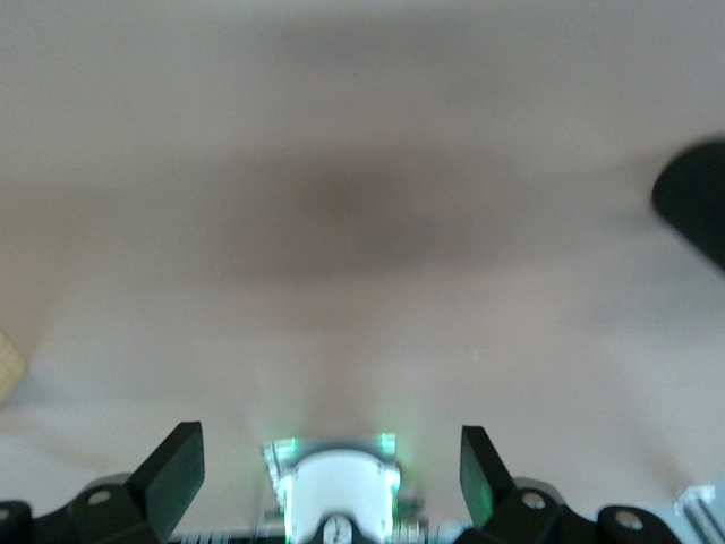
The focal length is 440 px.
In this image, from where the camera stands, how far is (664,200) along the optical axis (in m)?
0.407

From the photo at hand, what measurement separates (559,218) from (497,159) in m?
0.095

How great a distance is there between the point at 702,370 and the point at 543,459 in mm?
259

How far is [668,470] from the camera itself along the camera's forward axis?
0.727 meters

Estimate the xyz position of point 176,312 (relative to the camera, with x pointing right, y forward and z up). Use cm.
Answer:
(-20.5, 47.2, -4.2)

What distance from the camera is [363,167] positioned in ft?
1.278

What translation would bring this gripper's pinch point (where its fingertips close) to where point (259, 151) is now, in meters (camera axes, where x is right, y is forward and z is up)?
(-0.080, 0.211, 0.165)

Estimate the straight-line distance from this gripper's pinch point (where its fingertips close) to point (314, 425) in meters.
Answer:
0.467

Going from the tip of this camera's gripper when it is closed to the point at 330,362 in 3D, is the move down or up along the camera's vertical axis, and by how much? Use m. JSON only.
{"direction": "down", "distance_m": 0.047}

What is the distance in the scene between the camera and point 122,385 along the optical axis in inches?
21.04

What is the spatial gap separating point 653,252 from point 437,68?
30.8 centimetres

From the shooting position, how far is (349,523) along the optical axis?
22.72 inches

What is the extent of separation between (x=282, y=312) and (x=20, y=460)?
47.1cm

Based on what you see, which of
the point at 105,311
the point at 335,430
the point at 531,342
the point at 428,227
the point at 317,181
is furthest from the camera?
the point at 335,430

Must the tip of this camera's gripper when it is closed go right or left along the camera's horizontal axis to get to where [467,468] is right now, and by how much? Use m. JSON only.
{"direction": "right", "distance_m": 0.043}

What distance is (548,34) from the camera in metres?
0.335

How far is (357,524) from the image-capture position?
22.83 inches

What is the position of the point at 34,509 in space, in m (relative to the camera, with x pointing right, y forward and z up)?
(-0.524, 0.689, -0.373)

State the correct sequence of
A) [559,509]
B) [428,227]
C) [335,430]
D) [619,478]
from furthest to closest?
[619,478], [335,430], [428,227], [559,509]

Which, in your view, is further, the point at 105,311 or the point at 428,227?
the point at 105,311

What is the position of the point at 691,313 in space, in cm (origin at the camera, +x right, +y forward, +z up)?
(39.0, 51.9, -4.7)

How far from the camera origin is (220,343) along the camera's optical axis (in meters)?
0.503

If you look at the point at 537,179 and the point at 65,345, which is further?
the point at 65,345

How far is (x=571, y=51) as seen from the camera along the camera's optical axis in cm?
34.3

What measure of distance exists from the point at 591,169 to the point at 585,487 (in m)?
0.599

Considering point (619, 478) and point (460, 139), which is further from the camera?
point (619, 478)

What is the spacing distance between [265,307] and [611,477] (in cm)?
65.4
